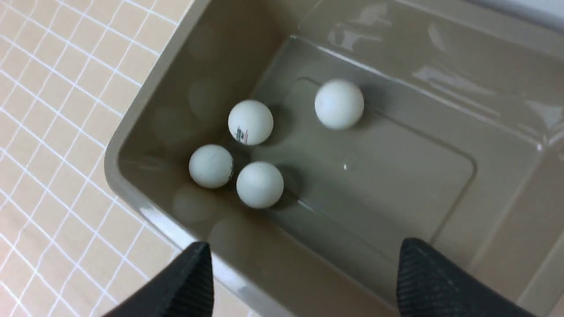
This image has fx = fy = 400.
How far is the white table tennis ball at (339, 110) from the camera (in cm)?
32.0
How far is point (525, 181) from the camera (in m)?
0.275
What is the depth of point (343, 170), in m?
0.333
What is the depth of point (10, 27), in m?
0.557
